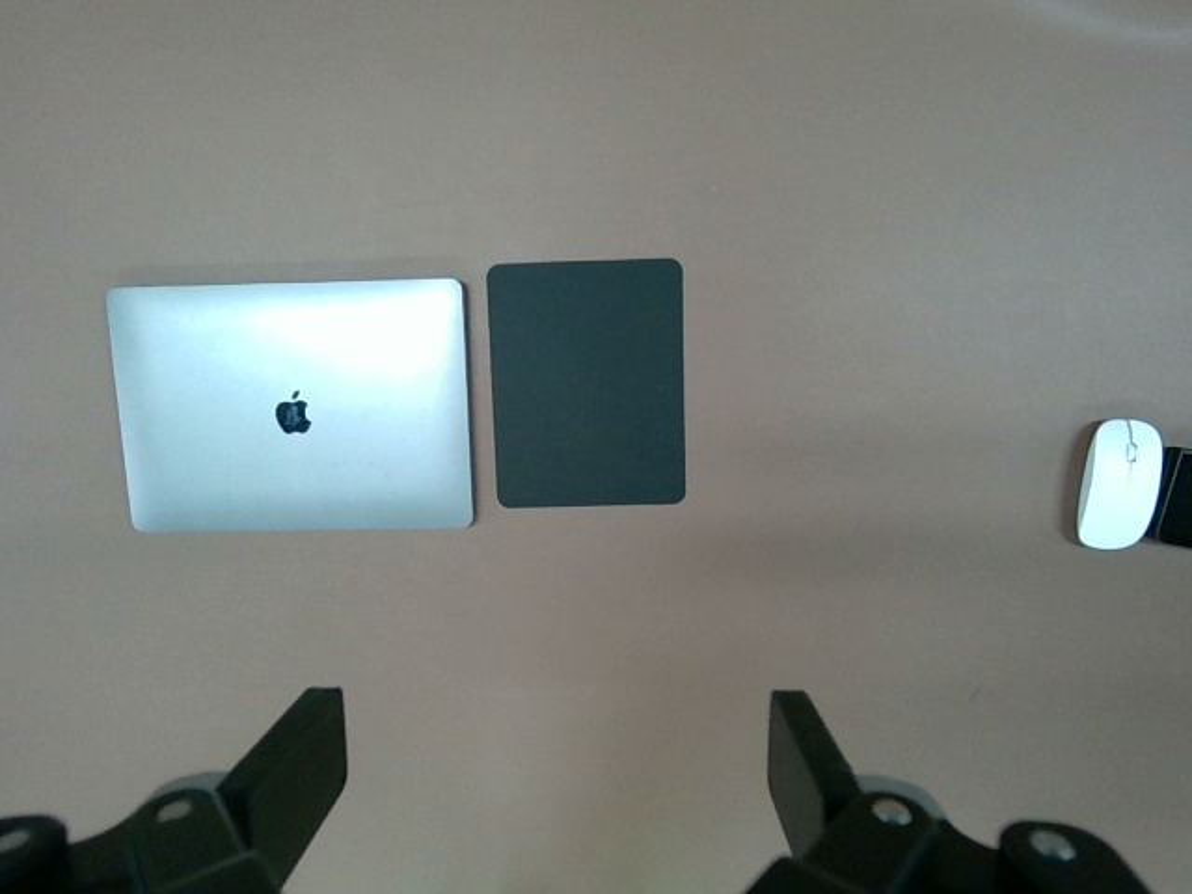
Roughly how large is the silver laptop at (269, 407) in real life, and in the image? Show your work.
Actual size ≈ 30.4 cm
Opposite edges: (120, 411), (467, 403)
Apparent size = √((467 − 120)² + (411 − 403)²) = 347 px
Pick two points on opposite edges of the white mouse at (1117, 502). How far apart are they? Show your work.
Actual size ≈ 11.2 cm
Opposite edges: (1110, 548), (1131, 420)
Apparent size = √((1131 − 1110)² + (548 − 420)²) = 130 px
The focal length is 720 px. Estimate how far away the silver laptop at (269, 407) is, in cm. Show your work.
Distance = focal length × actual size ÷ apparent size = 720 × 30.4 ÷ 347 = 63.1 cm
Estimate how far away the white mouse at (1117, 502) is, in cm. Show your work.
Distance = focal length × actual size ÷ apparent size = 720 × 11.2 ÷ 130 = 62.0 cm
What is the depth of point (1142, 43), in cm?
57.8
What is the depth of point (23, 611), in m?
0.653
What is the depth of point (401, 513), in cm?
63.1
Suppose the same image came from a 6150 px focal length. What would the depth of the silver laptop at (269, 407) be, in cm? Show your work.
Distance = focal length × actual size ÷ apparent size = 6150 × 30.4 ÷ 347 = 538.8 cm
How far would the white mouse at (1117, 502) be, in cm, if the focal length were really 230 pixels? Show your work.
Distance = focal length × actual size ÷ apparent size = 230 × 11.2 ÷ 130 = 19.8 cm
